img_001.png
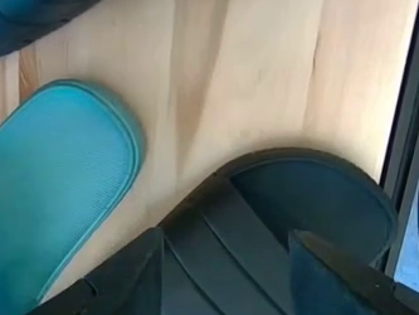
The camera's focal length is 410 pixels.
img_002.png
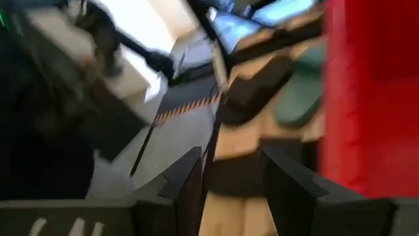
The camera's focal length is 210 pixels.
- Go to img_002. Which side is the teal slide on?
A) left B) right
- B
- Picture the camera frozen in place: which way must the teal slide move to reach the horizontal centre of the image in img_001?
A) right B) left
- A
